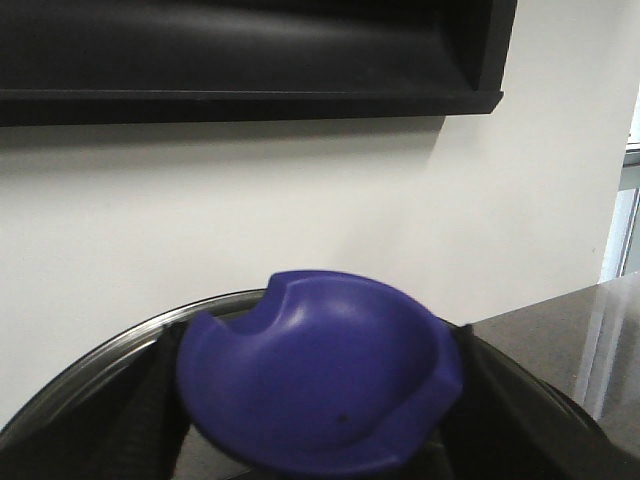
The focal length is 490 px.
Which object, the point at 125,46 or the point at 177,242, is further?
the point at 177,242

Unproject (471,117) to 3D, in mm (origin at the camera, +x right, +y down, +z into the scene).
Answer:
(177, -121, 582)

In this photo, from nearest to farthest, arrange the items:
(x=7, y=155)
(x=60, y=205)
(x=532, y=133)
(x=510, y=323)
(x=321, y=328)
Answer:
(x=321, y=328) → (x=7, y=155) → (x=60, y=205) → (x=532, y=133) → (x=510, y=323)

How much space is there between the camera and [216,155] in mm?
441

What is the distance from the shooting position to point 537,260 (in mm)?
727

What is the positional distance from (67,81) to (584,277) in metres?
0.783

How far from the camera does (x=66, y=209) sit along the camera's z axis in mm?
392

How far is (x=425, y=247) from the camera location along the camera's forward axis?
605 millimetres

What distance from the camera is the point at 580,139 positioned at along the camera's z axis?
27.30 inches

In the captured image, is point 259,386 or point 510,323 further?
point 510,323

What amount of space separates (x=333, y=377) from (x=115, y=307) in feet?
1.245

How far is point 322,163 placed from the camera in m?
0.499

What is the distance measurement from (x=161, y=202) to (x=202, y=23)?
15.1cm

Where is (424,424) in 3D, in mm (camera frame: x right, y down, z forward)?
(19, 38, 93)

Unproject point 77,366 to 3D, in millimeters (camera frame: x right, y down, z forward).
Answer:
(-83, 50, 169)

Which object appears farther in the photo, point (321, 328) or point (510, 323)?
point (510, 323)

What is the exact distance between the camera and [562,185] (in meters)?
0.703

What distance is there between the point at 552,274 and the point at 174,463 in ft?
2.503

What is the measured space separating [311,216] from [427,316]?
0.398 meters

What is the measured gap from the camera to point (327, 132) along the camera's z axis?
49.3 centimetres

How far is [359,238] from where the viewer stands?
55.0cm

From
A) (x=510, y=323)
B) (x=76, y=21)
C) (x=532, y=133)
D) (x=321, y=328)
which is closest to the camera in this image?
(x=321, y=328)

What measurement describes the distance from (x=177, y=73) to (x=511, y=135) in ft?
1.418
